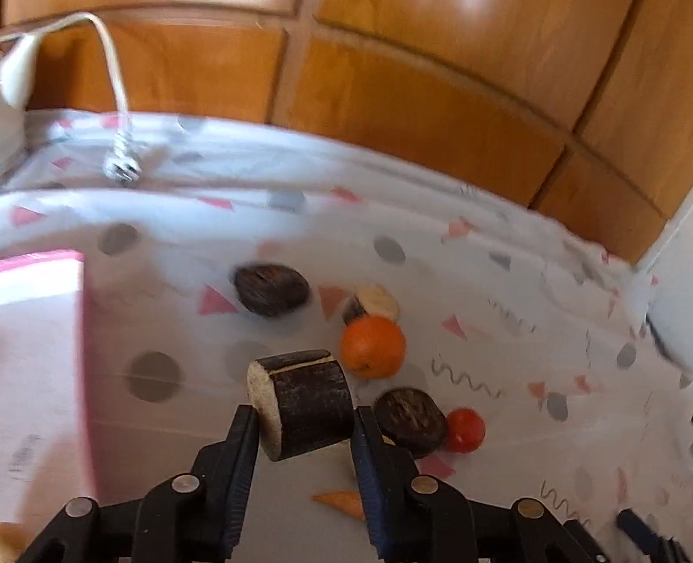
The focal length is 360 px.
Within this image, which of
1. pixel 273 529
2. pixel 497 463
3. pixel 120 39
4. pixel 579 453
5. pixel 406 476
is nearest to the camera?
pixel 406 476

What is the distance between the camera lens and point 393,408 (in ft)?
0.610

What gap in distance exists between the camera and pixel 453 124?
400 millimetres

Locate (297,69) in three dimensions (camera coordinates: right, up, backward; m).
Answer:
(-0.046, 0.234, -0.341)

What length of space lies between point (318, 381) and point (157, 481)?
10.0 centimetres

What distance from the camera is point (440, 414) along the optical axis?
7.59 inches

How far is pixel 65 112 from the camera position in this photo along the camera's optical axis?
0.962ft

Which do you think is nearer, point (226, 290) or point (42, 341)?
point (42, 341)

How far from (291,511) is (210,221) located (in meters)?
0.207

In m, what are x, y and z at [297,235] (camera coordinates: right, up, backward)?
(-0.039, 0.037, -0.284)

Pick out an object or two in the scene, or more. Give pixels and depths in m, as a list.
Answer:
- dark eggplant slice [300, 402]: 0.099 m

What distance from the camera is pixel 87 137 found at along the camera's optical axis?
0.304 meters

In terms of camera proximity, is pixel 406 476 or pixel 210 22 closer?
pixel 406 476

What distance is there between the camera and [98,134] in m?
0.306

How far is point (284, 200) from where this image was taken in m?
0.287

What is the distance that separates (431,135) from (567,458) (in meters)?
0.373

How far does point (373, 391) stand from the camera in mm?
213

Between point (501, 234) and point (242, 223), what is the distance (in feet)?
1.049
